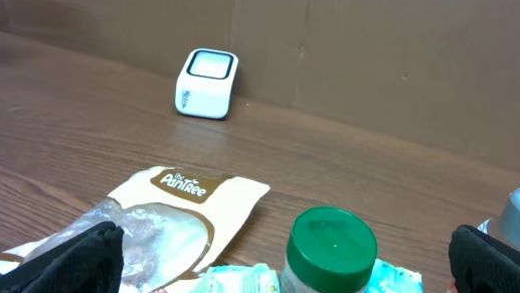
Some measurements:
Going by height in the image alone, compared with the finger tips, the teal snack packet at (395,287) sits lower.
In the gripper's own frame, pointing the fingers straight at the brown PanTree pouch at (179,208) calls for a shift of 11.0 cm left and 13.5 cm down.
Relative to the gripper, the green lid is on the right.
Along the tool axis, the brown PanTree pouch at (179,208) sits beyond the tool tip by 17.4 cm.
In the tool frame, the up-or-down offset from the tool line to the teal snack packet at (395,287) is 17.3 cm down.
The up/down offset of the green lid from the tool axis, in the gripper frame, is 10.7 cm down.
